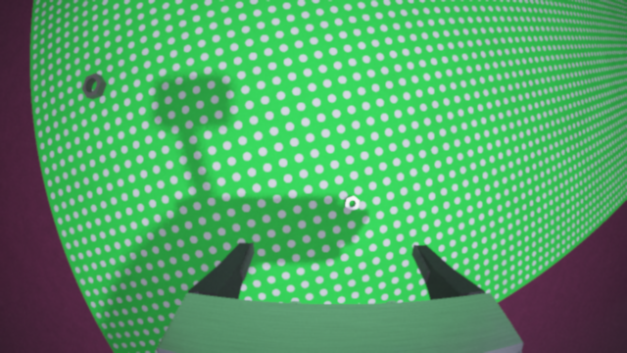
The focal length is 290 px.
Project the fingertip-to-nut at (90, 83) vector onto the approach axis: how long is it? Reply in plain English.

61mm more.

Project the fingertip-to-nut at (347, 203) vector onto the approach axis: how long is it? Reply in plain English.

62mm more.

Project the fingertip-to-surface at (284, 143) vector onto the approach axis: how long is it? Reply in plain English.

72mm more.

Project the fingertip-to-surface at (338, 130) vector onto the approach axis: how long is it? Reply in plain English.

80mm more.

Project the fingertip-to-surface at (388, 14) vector onto the approach axis: how long is it? Reply in plain English.

112mm more.

Please report the left/right offset of the nut at (347, 203) from the gripper. Reply in plain English.

Maybe 12mm to the right.

